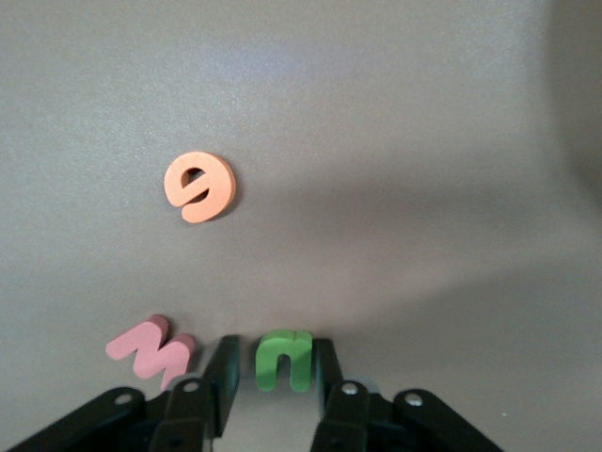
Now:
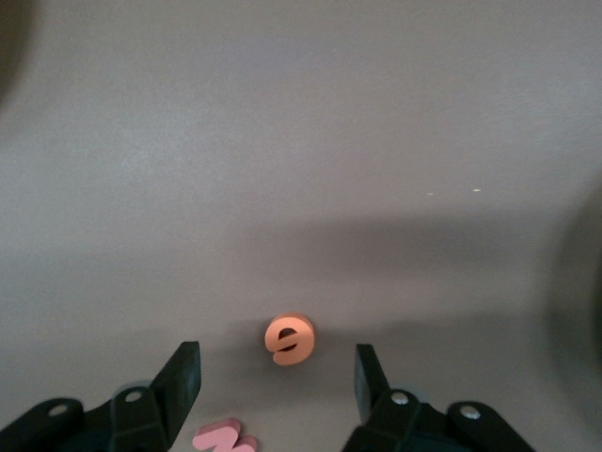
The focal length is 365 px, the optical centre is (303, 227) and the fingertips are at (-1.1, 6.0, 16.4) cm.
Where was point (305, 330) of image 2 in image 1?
[218, 168]
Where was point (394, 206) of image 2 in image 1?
out of view
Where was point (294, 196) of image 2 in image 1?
out of view
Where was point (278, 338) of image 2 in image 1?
[183, 185]
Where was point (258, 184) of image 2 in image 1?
out of view
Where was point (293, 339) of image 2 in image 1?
[203, 183]
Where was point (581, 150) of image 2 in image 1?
out of view
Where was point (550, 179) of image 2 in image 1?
out of view
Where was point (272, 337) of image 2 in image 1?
[174, 183]
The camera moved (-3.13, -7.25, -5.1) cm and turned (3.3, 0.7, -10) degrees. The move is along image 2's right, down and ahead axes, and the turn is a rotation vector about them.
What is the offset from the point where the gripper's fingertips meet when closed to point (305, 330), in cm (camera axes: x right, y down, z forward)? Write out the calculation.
Same point in image 1: (218, 168)
Lens distortion: small
Without the rotation = (218, 168) rotated by (-3.3, -0.7, 10) degrees = (224, 175)
Shift in y = 175 − 330 = -155 px
Pixels from centre = 175 − 227 = -52 px
Depth = (focal length × move down − pixels from centre × move ahead) / shift = (365 × (-7.25) − (-52) × (-5.1)) / (-155) = (-2646.25 − 265.2) / (-155) = -2911.45 / (-155) = 18.8 cm
Right of the camera = (x − centre x) × depth / focal length = (305 − 303) × 18.8 / 365 = 0.1 cm
Down from the camera = (y − centre y) × depth / focal length = (330 − 227) × 18.8 / 365 = 5.3 cm
Offset = (right, down, depth) − fingertips = (0.1, 5.3, 18.8) − (-1.1, 6.0, 16.4) = (1.2, -0.7, 2.4) cm
Would closing now pinch that exact spot? no
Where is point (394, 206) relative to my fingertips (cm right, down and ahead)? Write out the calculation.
Same point in image 1: out of view, so can't triangulate
Estimated depth ≈ 18.7 cm
Right of the camera = (x − centre x) × depth / focal length = (394 − 303) × 18.7 / 365 = 4.7 cm
Down from the camera = (y − centre y) × depth / focal length = (206 − 227) × 18.7 / 365 = -1.1 cm
Offset = (right, down, depth) − fingertips = (4.7, -1.1, 18.7) − (-1.1, 6.0, 16.4) = (5.8, -7.1, 2.3) cm
Would closing now pinch that exact spot? no
